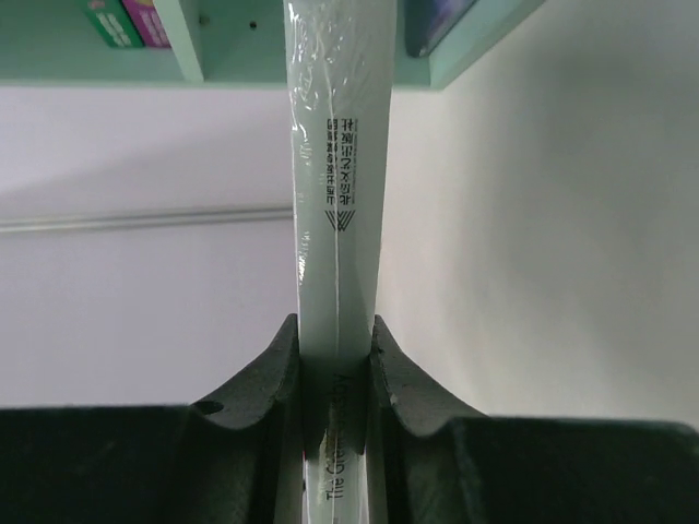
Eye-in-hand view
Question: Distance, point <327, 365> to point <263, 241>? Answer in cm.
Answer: 90 centimetres

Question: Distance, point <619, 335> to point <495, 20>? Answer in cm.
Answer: 19 centimetres

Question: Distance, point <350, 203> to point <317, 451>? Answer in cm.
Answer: 6 centimetres

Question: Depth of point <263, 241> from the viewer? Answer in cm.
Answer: 97 centimetres

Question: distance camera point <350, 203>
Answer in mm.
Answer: 81 millimetres

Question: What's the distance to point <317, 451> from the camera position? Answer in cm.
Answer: 10 centimetres

